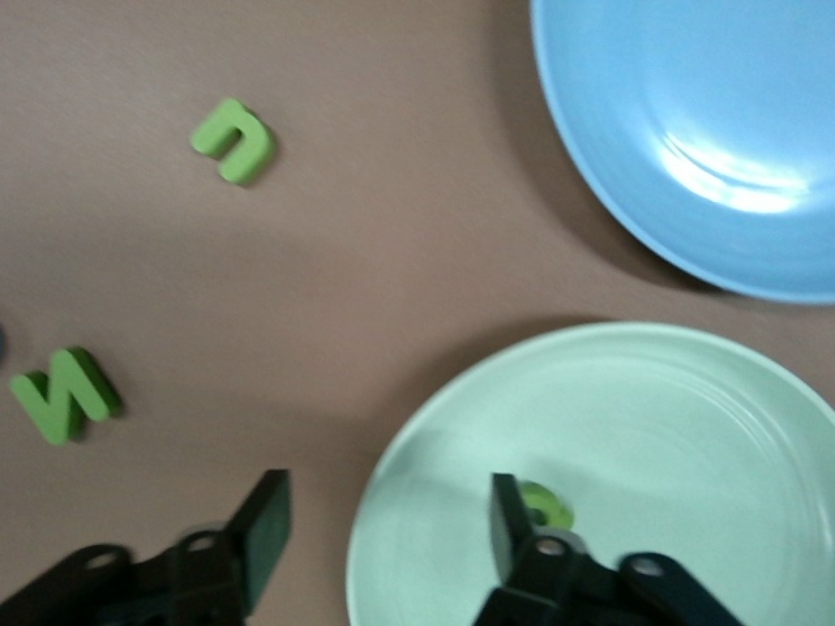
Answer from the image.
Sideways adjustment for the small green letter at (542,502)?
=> right by 2.2 in
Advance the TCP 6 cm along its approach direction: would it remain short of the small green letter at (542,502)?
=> no
